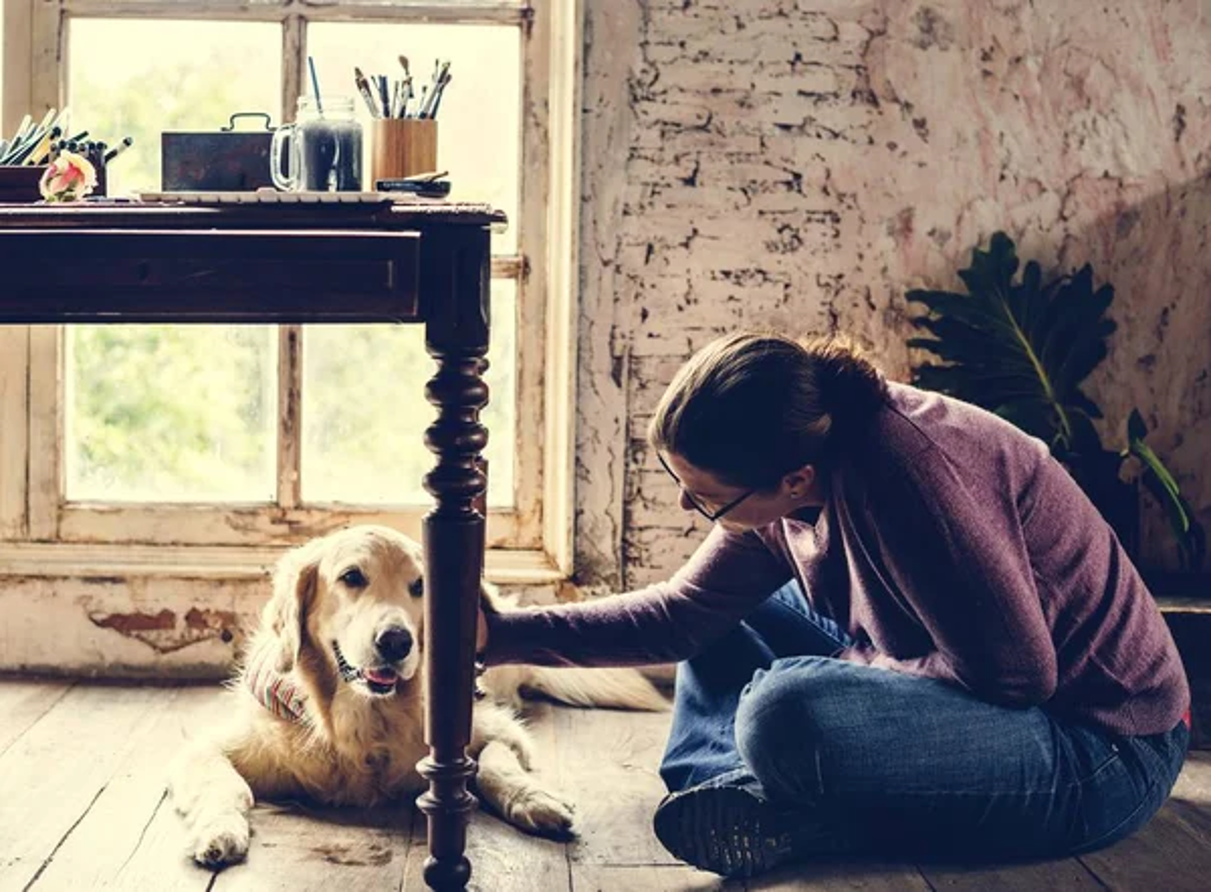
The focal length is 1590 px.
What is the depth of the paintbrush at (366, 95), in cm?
268.4
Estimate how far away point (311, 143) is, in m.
2.318
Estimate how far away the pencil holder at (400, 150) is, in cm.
259.4
